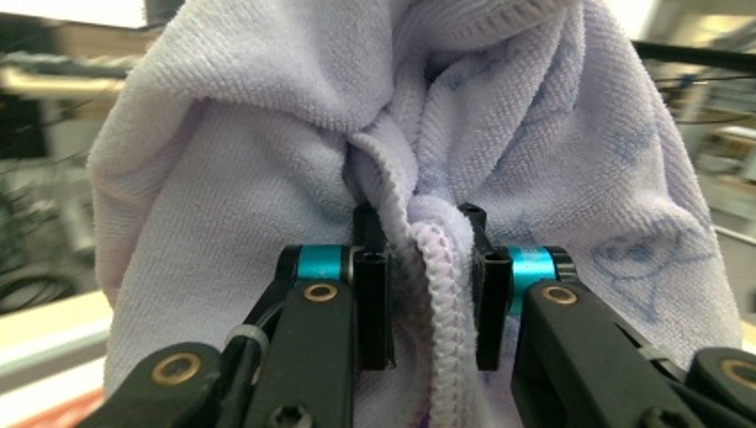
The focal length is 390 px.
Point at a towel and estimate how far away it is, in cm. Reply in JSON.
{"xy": [304, 109], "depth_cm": 9.0}
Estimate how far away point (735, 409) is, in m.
0.05
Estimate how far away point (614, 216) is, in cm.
9.9
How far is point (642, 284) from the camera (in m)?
0.10
